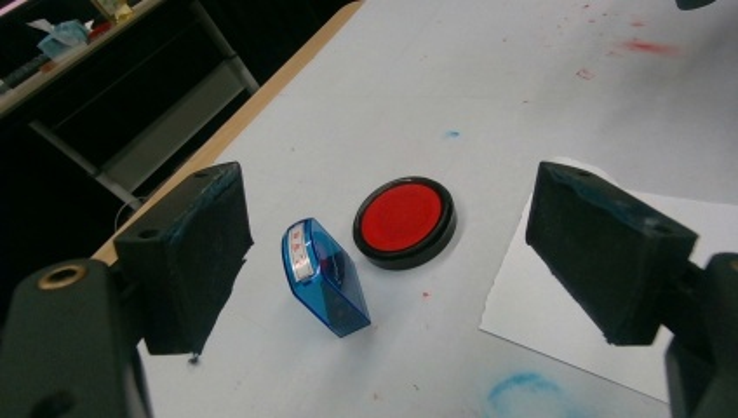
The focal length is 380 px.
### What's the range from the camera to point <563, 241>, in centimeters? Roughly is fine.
9 cm

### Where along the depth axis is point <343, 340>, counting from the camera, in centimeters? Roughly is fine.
22 cm

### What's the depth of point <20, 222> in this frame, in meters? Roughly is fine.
1.28 m

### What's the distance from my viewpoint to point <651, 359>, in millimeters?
157 mm

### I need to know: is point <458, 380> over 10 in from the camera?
no

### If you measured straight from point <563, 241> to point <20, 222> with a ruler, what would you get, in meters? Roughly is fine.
1.72 m

